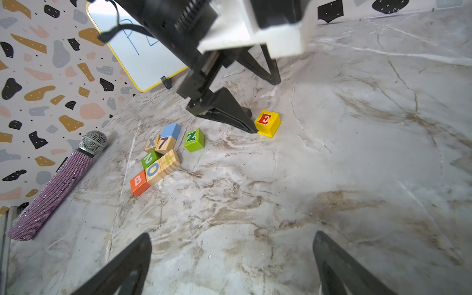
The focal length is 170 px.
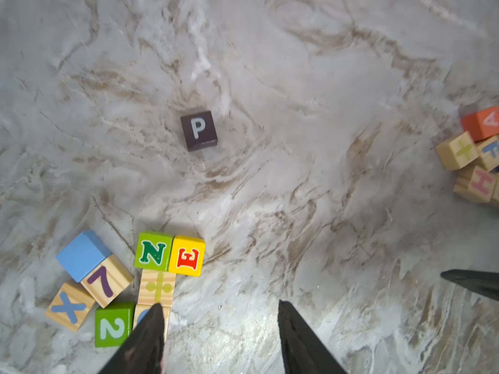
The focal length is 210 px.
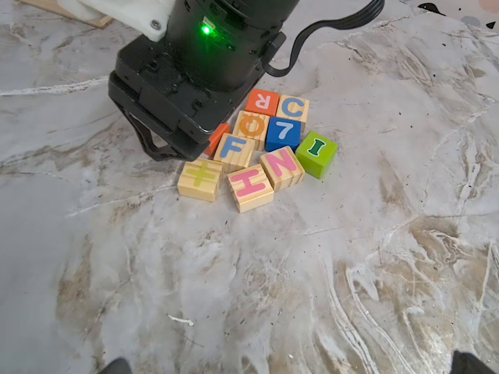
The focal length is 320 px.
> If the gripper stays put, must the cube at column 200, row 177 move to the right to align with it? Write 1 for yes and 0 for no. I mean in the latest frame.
1
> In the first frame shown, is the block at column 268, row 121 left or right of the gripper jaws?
right
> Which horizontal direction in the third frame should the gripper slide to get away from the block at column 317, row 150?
left
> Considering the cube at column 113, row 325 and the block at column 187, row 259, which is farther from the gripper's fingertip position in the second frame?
the cube
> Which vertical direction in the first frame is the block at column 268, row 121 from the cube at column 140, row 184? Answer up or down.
up
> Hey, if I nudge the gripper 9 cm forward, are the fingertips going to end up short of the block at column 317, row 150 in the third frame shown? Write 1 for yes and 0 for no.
1
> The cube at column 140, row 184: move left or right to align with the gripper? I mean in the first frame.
right
